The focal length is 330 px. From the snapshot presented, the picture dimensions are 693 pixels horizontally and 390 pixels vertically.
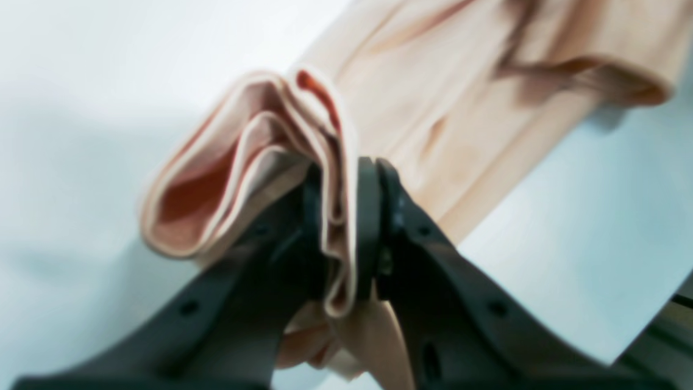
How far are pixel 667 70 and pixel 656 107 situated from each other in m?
0.046

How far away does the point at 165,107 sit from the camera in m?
0.204

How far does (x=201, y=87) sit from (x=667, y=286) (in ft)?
1.066

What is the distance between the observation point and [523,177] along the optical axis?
0.209 metres

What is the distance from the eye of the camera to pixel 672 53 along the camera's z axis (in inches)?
6.73

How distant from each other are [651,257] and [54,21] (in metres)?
0.406

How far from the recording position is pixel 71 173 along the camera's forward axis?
21.1 cm

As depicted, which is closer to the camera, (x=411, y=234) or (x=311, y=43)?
(x=411, y=234)

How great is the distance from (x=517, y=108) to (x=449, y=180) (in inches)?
2.23

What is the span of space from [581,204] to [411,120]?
129mm

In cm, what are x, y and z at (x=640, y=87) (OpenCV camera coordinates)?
(16.6, -6.1, 18.4)

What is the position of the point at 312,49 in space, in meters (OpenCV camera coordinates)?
(-0.020, -0.084, 0.192)

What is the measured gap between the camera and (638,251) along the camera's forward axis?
21.2 centimetres

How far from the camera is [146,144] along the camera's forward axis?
20.7cm

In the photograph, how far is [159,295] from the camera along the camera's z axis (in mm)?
217

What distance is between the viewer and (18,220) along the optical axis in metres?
0.216

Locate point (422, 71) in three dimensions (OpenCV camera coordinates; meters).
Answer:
(0.041, -0.066, 0.179)

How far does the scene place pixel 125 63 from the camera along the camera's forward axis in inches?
7.97

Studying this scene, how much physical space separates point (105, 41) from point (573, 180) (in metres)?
0.304

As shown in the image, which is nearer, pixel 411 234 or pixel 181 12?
pixel 411 234

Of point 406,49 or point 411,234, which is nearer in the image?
point 411,234
